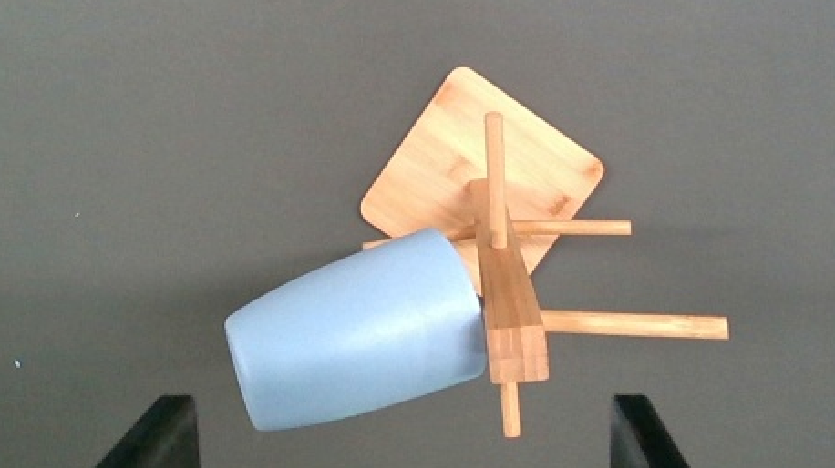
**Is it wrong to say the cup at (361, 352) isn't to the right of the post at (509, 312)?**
no

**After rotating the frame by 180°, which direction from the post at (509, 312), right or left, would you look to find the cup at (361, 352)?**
right

